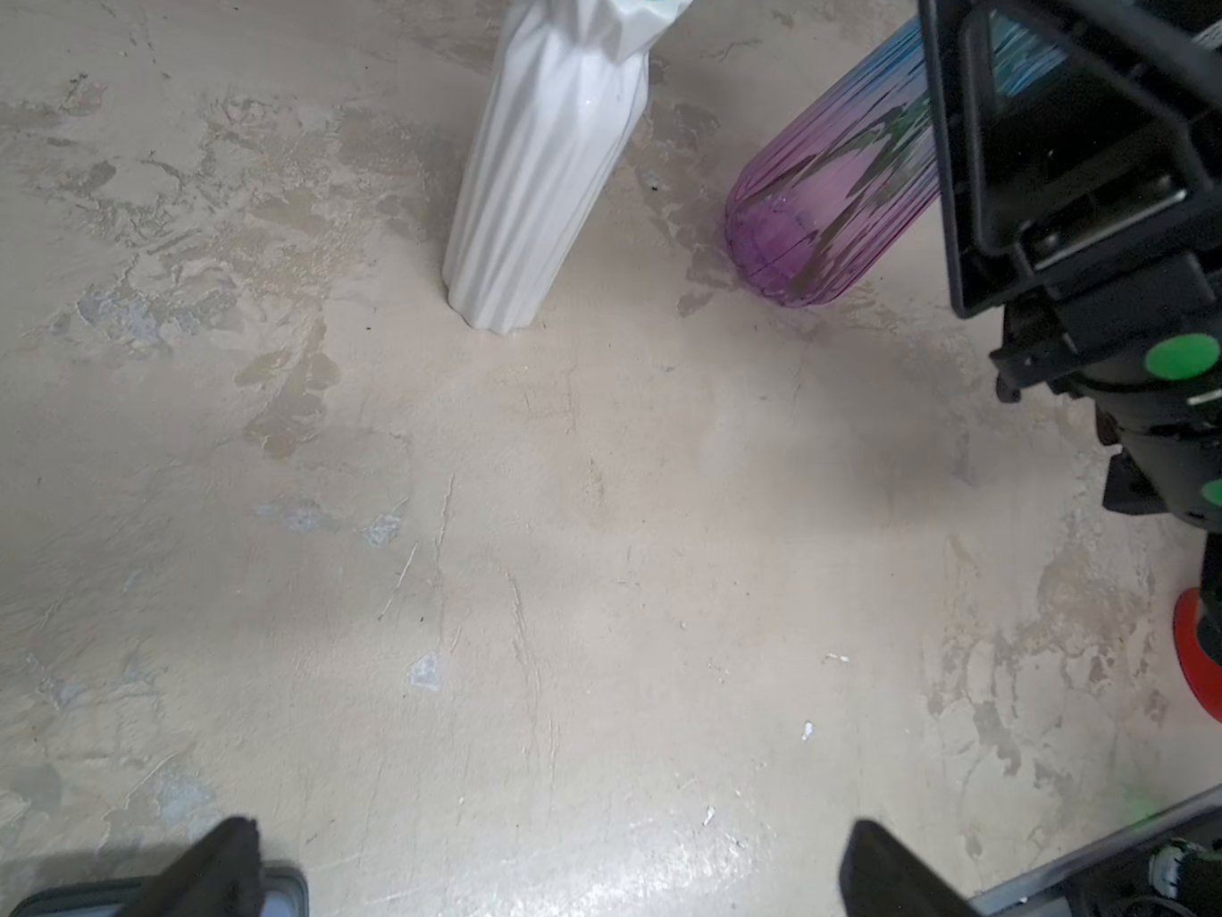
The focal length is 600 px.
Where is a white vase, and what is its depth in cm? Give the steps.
Location: (564, 105)
Opposite edges: (482, 115), (610, 170)
Apparent size = √((610 - 482)² + (170 - 115)²) = 139 px
Physical size ≈ 5.5 cm
Depth = focal length × physical size / apparent size = 600 × 5.5 / 139 = 23.7 cm
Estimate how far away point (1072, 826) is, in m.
0.401
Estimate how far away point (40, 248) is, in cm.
28.1
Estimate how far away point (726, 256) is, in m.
0.424
